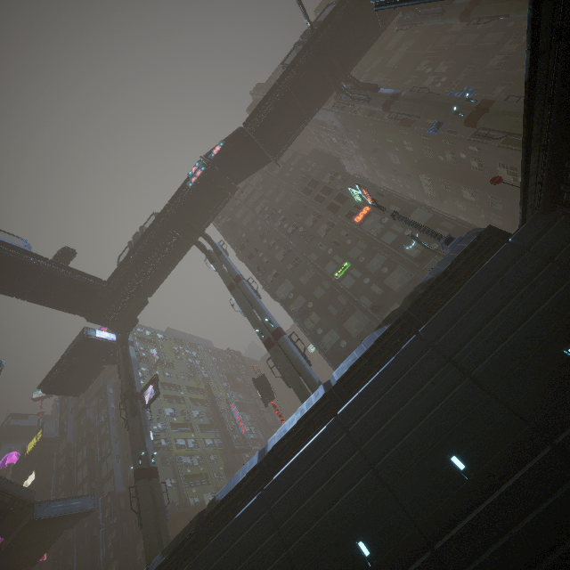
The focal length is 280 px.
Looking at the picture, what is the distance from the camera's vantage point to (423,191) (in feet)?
127

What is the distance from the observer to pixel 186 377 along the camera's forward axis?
6144 centimetres

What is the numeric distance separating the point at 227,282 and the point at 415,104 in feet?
82.6

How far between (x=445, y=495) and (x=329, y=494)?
5081 mm

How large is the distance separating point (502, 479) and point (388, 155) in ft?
143

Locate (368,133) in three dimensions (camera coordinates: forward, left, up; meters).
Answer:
(39.72, -11.61, 21.16)

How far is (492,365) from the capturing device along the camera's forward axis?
1197cm

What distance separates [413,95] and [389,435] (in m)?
29.0

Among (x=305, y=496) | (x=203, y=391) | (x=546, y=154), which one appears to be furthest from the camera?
(x=203, y=391)

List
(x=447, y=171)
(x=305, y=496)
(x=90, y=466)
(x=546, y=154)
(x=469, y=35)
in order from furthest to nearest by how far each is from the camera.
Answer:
(x=90, y=466) → (x=469, y=35) → (x=447, y=171) → (x=305, y=496) → (x=546, y=154)

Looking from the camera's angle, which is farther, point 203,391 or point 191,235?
point 203,391

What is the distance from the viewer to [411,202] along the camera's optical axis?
98.3 feet

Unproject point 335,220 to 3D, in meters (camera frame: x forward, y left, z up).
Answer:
(35.69, -6.30, 8.09)

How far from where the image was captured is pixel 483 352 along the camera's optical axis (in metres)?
12.3

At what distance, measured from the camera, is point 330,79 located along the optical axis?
3131 centimetres

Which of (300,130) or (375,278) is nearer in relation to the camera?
(375,278)

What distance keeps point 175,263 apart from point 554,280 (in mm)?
37411

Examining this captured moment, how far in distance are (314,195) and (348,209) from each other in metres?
6.38

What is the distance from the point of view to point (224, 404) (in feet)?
199

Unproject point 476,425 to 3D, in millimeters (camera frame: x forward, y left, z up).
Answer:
(11703, -7845, -5760)

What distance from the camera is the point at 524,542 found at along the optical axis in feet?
31.6

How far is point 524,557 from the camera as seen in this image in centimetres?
951

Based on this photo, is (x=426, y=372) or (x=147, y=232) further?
(x=147, y=232)
